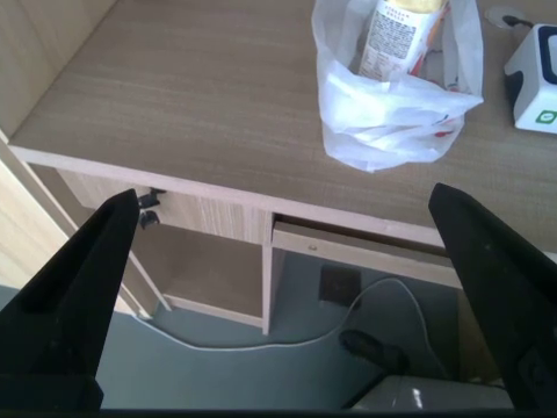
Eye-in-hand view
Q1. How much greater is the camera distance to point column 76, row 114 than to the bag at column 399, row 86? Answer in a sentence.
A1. The depth of point column 76, row 114 minus the depth of the bag at column 399, row 86 comes out to 8.9cm.

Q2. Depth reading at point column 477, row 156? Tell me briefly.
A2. The camera is separated from point column 477, row 156 by 42.3cm.

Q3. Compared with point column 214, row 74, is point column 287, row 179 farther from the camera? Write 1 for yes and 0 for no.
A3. 0

